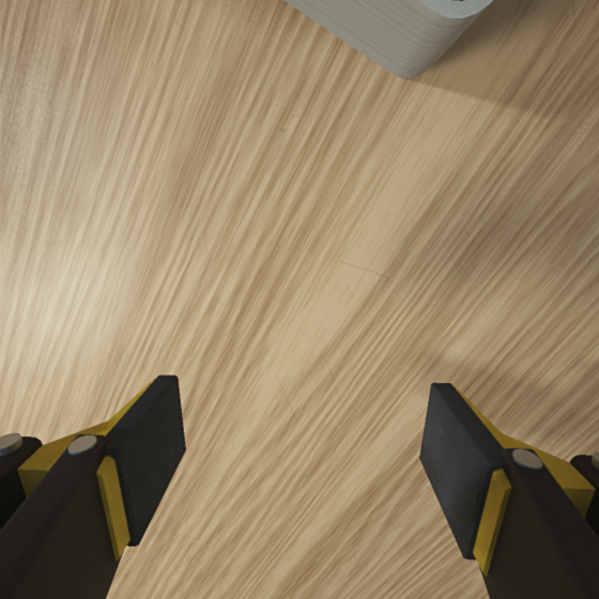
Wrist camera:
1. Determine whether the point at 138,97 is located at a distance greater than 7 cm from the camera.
Yes
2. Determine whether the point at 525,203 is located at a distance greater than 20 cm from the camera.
No
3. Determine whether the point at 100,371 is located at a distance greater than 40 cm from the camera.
No
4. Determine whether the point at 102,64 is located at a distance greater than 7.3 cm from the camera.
Yes
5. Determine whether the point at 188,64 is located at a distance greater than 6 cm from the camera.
Yes
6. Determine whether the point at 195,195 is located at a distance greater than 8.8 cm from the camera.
Yes
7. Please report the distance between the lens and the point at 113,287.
16.6 cm
